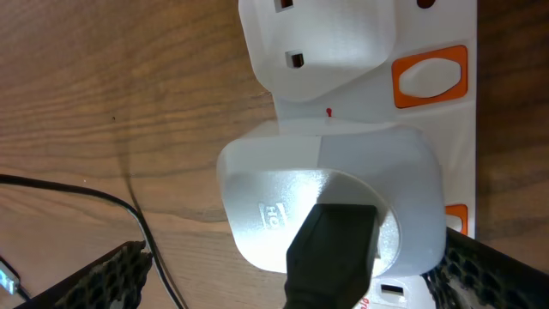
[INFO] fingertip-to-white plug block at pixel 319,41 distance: 7.2 centimeters
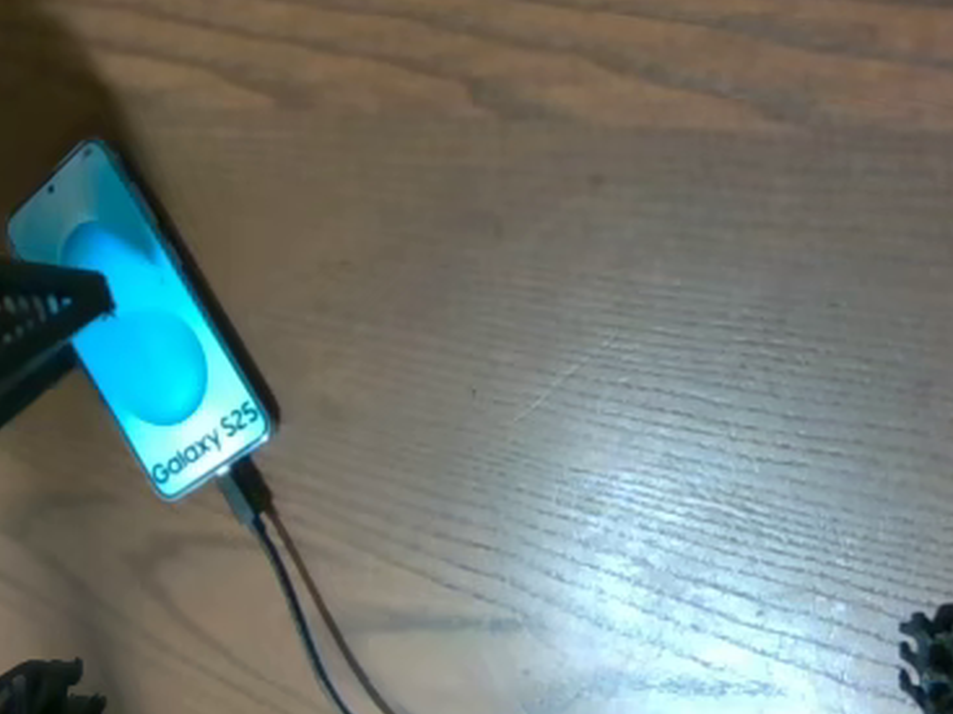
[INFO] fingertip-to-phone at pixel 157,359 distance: 30.0 centimeters
